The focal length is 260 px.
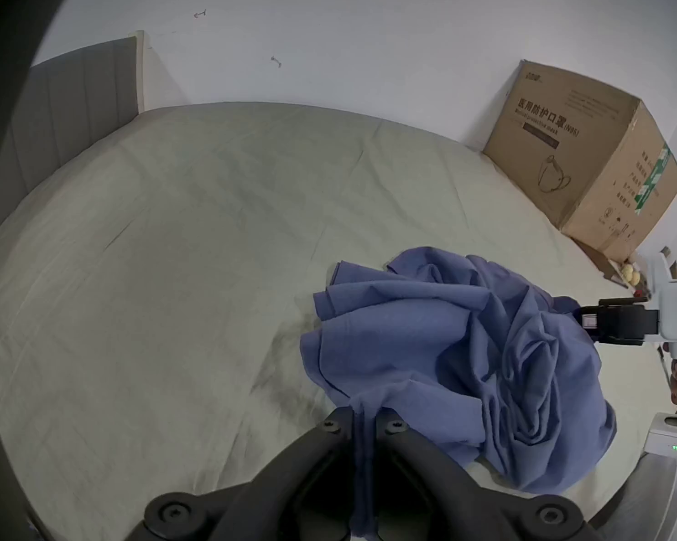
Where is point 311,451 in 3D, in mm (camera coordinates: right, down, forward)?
(-10, 58, 69)

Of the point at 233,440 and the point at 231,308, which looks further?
the point at 231,308

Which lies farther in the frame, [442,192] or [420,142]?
[420,142]

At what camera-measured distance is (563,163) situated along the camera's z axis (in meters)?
0.546

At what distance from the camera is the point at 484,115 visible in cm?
87.2

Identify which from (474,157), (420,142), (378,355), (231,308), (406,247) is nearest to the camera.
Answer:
(378,355)

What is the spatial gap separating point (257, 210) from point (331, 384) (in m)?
0.240

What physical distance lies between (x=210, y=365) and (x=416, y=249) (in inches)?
9.70

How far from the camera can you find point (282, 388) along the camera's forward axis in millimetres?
178

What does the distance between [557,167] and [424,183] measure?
1.721ft

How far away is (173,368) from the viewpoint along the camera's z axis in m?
0.170

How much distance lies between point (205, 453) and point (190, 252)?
0.657 ft

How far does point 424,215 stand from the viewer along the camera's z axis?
388 millimetres

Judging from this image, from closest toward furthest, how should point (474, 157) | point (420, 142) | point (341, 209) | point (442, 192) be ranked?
1. point (341, 209)
2. point (442, 192)
3. point (420, 142)
4. point (474, 157)

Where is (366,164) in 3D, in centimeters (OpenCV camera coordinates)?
(5.2, -21.4, 49.1)

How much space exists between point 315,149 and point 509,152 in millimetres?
792

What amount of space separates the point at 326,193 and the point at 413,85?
80.2 cm

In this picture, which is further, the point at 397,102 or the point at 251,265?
the point at 397,102

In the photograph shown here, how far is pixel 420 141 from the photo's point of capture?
2.478 feet

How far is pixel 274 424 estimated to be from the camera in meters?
0.158

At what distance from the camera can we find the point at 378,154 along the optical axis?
1.805 feet

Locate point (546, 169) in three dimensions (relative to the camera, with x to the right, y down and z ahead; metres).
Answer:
(0.655, -0.352, 0.618)

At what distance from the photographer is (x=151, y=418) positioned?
137 mm
